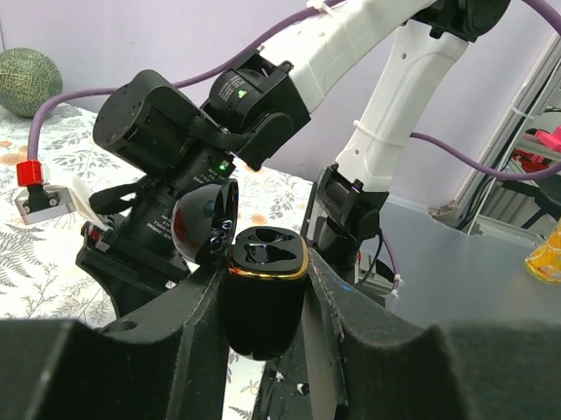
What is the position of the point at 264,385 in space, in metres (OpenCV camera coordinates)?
(-0.016, 0.179, 0.389)

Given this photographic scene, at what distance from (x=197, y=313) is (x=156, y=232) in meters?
0.245

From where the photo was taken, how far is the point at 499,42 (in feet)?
2.137

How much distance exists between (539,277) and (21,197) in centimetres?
78.9

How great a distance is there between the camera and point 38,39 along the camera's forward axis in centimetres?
79.1

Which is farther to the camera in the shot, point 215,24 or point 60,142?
point 215,24

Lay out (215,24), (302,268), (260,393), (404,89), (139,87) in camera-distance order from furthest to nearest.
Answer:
1. (215,24)
2. (404,89)
3. (260,393)
4. (139,87)
5. (302,268)

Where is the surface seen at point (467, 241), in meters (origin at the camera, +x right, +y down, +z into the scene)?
(0.365, 0.061, 0.751)

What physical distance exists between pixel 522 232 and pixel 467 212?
158mm

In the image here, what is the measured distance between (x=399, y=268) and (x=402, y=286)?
0.041 meters

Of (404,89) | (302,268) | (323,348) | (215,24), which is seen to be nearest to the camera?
(323,348)

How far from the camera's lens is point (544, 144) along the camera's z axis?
4.092ft

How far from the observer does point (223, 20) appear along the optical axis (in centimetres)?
71.0

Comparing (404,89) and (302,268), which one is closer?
(302,268)

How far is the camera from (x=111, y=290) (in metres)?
0.310

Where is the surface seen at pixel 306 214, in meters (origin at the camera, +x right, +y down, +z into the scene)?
(0.046, 0.009, 0.679)

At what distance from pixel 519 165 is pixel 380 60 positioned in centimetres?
67.4

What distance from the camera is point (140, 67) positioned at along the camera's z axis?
782 millimetres

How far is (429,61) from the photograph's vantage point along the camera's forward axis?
39.7cm

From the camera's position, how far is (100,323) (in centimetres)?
39.5

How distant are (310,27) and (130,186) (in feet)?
0.666

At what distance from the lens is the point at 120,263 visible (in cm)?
30.0

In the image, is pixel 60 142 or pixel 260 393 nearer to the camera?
pixel 260 393
